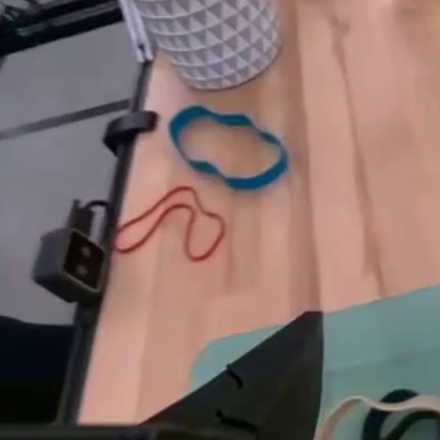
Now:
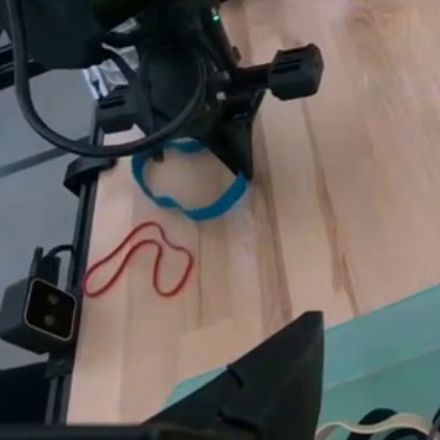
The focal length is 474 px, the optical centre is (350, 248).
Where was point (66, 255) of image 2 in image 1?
[100, 210]
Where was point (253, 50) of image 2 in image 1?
[300, 30]
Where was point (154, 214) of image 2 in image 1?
[190, 179]
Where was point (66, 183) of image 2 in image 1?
[106, 140]
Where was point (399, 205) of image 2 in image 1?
[435, 195]
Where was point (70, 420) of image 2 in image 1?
[93, 369]
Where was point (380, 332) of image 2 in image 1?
[407, 316]
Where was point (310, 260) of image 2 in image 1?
[342, 240]
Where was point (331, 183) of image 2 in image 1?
[368, 167]
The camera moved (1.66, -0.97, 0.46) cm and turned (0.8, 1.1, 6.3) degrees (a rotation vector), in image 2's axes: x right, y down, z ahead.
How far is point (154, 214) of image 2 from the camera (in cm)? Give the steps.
Match in image 1: (190, 179)
Lens distortion: small
Corrected for the turn = (190, 179) rotated by (-0.8, -1.1, -6.3) degrees = (174, 204)
Parallax in x = 174 - 154 = 20 px
Pixels from centre = 174 - 350 = -176 px
Depth = (focal length × move right - pixels from centre × move ahead) / parallax = (474 × 1.66 - (-176) × 0.46) / 20 = (786.84 - (-80.96)) / 20 = 867.8 / 20 = 43.4 cm
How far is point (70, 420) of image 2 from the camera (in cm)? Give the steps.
Match in image 1: (93, 369)
Lens distortion: small
Corrected for the turn = (93, 369) rotated by (-0.8, -1.1, -6.3) degrees = (96, 406)
Parallax in x = 96 - 70 = 26 px
Pixels from centre = 96 - 350 = -254 px
Depth = (focal length × move right - pixels from centre × move ahead) / parallax = (474 × 1.66 - (-254) × 0.46) / 26 = (786.84 - (-116.84)) / 26 = 903.68 / 26 = 34.8 cm
